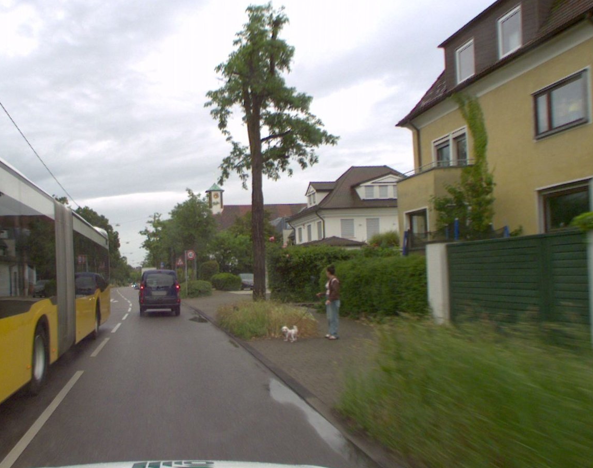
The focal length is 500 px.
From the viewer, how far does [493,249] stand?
9.92m

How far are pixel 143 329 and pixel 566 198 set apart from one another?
1569cm

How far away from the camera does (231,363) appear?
27.9 ft

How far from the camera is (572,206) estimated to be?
930 inches

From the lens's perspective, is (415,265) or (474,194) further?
(474,194)

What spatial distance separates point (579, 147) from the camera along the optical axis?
17048mm

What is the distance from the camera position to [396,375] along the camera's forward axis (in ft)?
16.1

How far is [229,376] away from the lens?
7.39 meters

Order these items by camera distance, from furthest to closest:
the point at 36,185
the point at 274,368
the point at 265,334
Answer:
the point at 265,334
the point at 274,368
the point at 36,185

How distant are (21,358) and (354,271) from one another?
11.2 meters

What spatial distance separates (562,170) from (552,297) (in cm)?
1013

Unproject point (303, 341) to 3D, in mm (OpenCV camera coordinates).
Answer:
(56, 2215, 10709)

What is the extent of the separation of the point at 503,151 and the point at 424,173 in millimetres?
2722

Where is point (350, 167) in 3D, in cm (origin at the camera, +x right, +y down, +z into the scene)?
(397, -546, 4590)

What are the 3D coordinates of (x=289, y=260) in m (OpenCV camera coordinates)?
(-0.57, 1.32, 25.52)

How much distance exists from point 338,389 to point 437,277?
6.30 meters

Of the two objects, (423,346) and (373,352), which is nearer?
(423,346)

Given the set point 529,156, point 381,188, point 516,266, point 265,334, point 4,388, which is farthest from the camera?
point 381,188

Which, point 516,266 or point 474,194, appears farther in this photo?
point 474,194

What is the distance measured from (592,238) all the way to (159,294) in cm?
1388

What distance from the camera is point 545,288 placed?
8812 mm

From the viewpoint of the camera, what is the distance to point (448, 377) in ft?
13.8

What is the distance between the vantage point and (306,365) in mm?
8229
